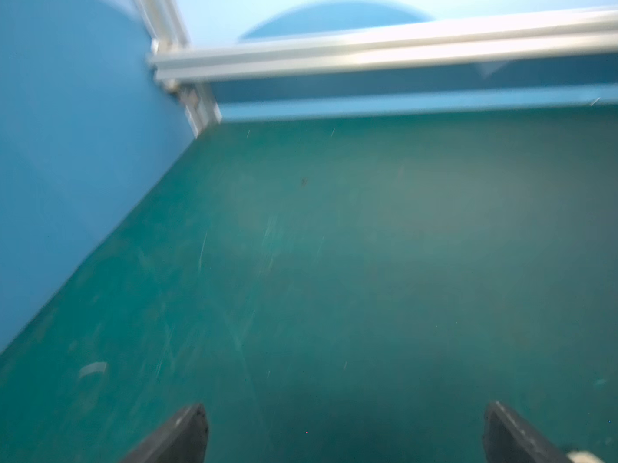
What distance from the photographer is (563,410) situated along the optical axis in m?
0.13

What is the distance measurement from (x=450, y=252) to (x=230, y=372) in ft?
0.58

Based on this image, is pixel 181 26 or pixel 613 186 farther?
pixel 181 26

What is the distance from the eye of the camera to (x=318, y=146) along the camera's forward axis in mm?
370

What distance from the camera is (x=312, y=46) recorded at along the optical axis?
0.36m

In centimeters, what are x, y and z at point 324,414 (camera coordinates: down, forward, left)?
(9.6, 15.9, -0.9)

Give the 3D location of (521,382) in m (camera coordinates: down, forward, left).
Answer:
(0.079, 0.146, -0.119)

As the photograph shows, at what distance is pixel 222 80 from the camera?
0.44m

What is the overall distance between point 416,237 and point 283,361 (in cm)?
13.8

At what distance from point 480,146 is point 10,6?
44.8cm

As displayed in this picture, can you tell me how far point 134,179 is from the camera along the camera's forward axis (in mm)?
394

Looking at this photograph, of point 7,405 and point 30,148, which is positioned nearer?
point 7,405

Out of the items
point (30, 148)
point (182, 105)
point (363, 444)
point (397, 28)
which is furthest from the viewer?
point (182, 105)

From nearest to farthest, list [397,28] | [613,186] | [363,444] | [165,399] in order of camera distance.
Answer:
[363,444] < [165,399] < [613,186] < [397,28]

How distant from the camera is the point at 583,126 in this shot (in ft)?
0.99

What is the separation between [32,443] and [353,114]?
418mm

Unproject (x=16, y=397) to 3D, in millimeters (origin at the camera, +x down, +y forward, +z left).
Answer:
(101, 210, 188)

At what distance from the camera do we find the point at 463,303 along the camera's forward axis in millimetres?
186

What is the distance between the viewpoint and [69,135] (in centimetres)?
33.0

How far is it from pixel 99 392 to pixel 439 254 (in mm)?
249

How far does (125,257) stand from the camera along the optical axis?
28.7cm

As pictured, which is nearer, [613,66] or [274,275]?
[274,275]

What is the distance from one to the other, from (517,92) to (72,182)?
518 mm
